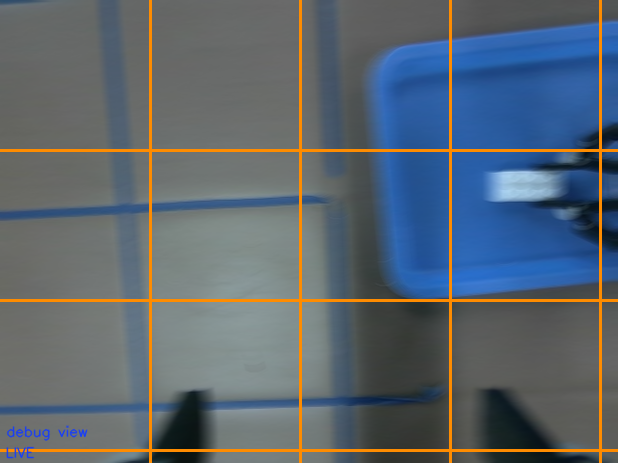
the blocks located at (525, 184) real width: 3.3 cm
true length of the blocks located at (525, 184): 7.0 cm
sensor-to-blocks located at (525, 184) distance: 47.8 cm
